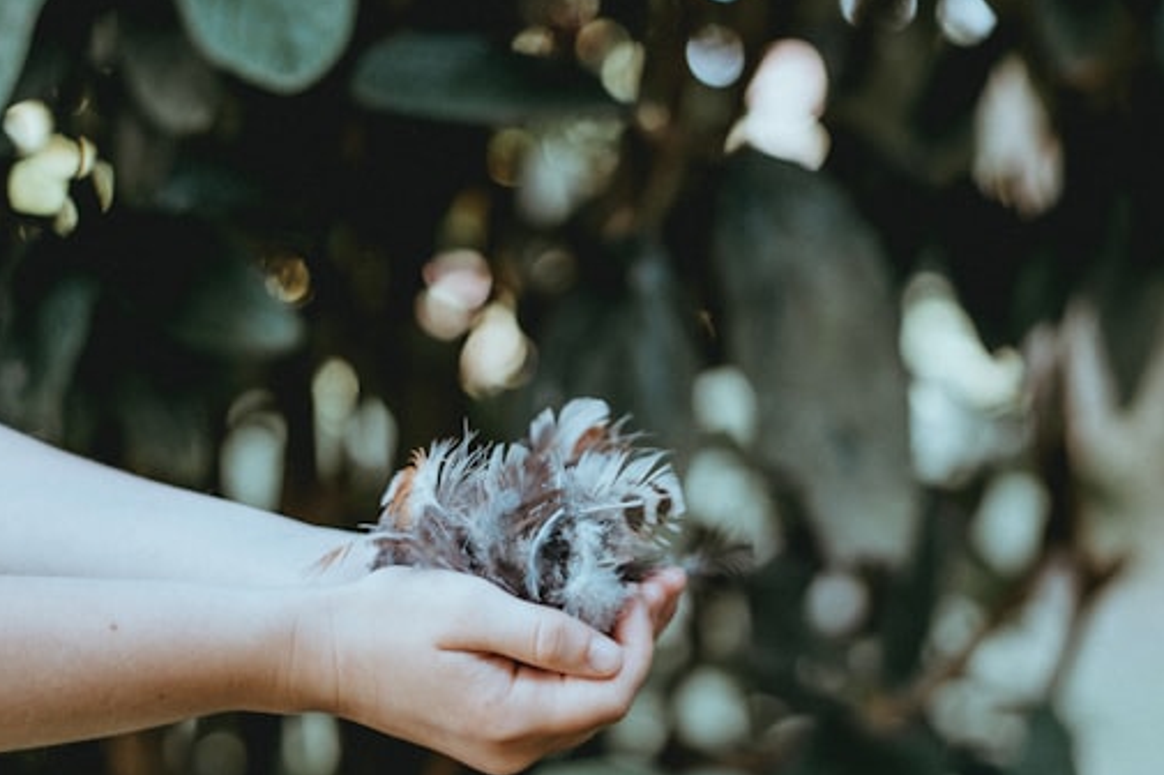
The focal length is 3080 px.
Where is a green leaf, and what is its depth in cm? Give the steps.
Location: (819, 351)
Edges: (764, 157), (879, 559)
Apparent size = √((879 - 764)² + (559 - 157)²) = 418 px
Real size ≈ 17.0 cm
Distance from the camera = focal length × real size / apparent size = 3080 × 17.0 / 418 = 125.3 cm
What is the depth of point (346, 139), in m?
1.314
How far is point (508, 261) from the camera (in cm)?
144.9
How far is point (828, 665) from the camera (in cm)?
157.3
